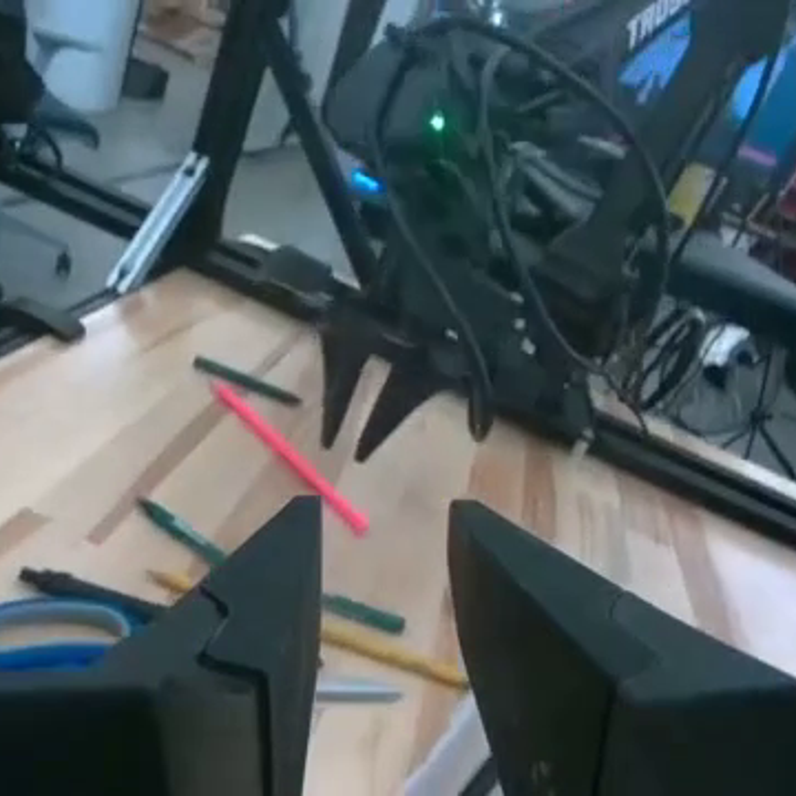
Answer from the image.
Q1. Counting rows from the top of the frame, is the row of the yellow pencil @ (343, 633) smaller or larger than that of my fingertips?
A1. larger

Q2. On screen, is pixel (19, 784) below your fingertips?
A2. yes

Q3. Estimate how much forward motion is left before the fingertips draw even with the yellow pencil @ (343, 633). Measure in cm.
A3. 20.9

